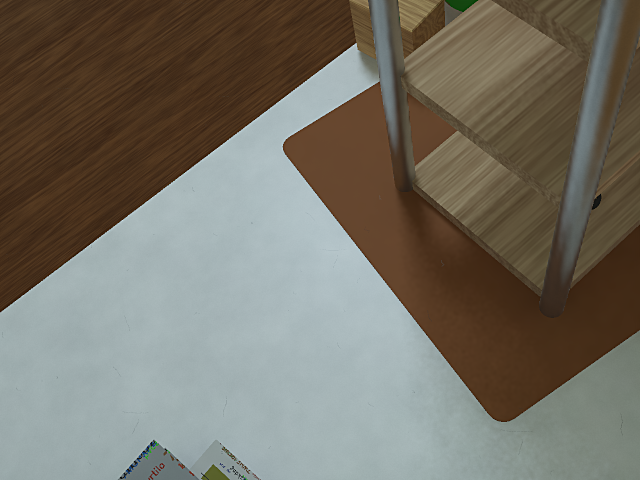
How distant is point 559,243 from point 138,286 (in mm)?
396

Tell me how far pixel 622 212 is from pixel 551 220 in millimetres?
61

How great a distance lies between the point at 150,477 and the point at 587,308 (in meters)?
0.384

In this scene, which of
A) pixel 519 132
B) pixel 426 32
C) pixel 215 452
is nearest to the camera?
pixel 519 132

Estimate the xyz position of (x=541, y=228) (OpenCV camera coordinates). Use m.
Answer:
(0.196, -0.010, 0.685)

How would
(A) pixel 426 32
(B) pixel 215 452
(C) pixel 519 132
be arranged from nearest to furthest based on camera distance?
(C) pixel 519 132, (B) pixel 215 452, (A) pixel 426 32

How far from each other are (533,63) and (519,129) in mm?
62

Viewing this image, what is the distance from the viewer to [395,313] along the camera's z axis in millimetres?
686

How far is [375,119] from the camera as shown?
2.589 ft

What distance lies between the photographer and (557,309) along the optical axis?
2.112 feet

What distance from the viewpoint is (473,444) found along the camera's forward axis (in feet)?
2.038

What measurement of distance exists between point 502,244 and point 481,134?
5.99 inches

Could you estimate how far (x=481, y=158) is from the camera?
0.729m

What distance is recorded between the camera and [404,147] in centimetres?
67.9

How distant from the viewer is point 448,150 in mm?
740

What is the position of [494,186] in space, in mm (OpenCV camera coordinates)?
(160, -49, 713)

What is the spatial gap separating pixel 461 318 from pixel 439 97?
19.9 cm

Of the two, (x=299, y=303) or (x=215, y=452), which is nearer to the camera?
(x=215, y=452)

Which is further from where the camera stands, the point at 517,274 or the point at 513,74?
the point at 517,274

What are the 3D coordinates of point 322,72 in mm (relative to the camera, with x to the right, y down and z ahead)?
(3, -180, 833)

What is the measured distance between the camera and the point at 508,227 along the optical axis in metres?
0.690

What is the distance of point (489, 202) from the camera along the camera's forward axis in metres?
0.706

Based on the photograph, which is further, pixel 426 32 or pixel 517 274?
pixel 426 32
